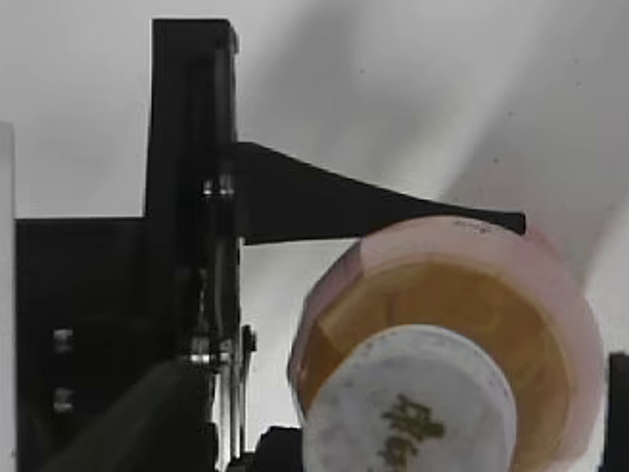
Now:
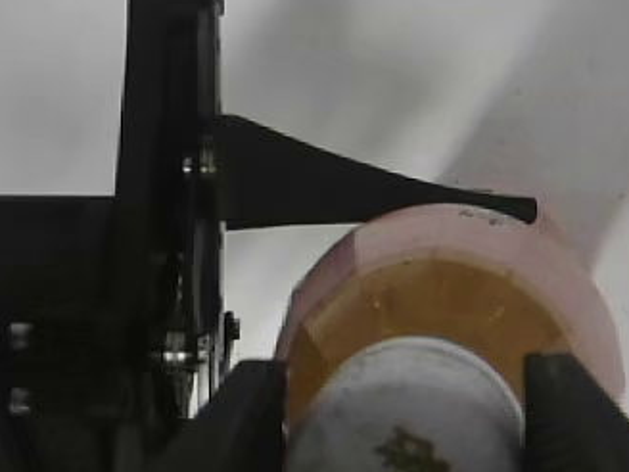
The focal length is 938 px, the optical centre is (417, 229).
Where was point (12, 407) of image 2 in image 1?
[56, 405]
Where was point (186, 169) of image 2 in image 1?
[207, 192]
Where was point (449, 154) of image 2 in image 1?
[448, 175]
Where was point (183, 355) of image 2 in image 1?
[207, 357]
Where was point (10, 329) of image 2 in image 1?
[54, 334]
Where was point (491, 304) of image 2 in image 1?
[476, 295]
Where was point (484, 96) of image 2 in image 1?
[479, 120]
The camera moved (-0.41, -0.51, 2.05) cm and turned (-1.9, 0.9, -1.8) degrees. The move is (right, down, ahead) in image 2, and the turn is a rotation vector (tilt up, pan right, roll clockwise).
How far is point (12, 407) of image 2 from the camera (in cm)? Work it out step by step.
Match in image 1: (56, 405)
Lens distortion: small
With the camera's turn undone = (56, 405) rotated by (1.9, -0.9, 1.8) degrees = (36, 362)
Disparity in y = 362 - 407 = -45 px
Pixels from centre = 362 - 229 = 133 px
Depth = (focal length * move down - pixels from centre * move ahead) / disparity = (938 * (-0.51) - 133 * 2.05) / (-45) = (-478.38 - 272.65) / (-45) = -751.03 / (-45) = 16.7 cm
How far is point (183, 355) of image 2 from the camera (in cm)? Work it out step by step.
Match in image 1: (207, 357)
Lens distortion: small
With the camera's turn undone = (207, 357) rotated by (1.9, -0.9, 1.8) degrees = (189, 319)
Disparity in y = 319 - 355 = -36 px
Pixels from centre = 319 - 229 = 90 px
Depth = (focal length * move down - pixels from centre * move ahead) / disparity = (938 * (-0.51) - 90 * 2.05) / (-36) = (-478.38 - 184.5) / (-36) = -662.88 / (-36) = 18.4 cm
